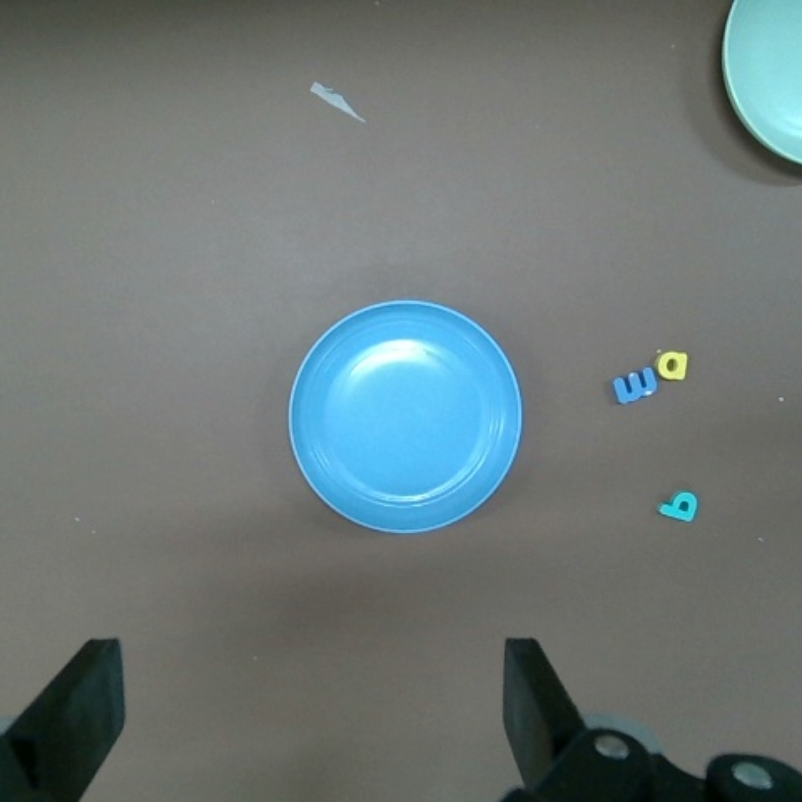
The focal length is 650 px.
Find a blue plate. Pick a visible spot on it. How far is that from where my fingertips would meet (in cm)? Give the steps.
Where the fingertips would meet: pixel (315, 652), depth ≈ 16.4 cm
Blue plate: pixel (405, 418), depth ≈ 56.5 cm
Ahead = object depth − fingertip depth = 56.5 − 16.4 = 40.1 cm
Right of the fingertips ≈ 5.3 cm
Down from the fingertips ≈ -5.3 cm
Total distance = √(ahead² + right² + down²) = √(40.1² + 5.3² + (-5.3)²) = 40.8 cm
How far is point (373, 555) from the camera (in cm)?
58.1
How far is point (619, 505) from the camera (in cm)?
58.3
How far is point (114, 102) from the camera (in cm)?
55.0
